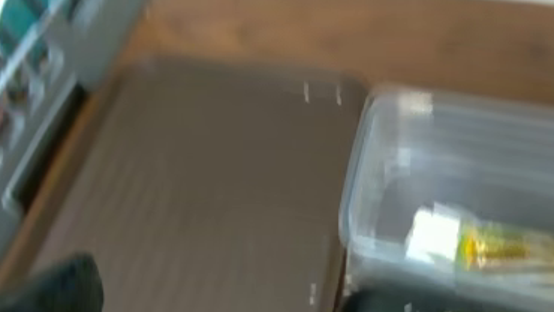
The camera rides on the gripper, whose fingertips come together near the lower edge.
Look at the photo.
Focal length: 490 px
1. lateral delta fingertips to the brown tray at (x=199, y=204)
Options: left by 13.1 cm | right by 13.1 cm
left by 13.1 cm
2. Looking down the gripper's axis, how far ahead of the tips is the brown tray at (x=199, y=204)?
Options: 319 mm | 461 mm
319 mm
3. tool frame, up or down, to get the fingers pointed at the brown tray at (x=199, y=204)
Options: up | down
down
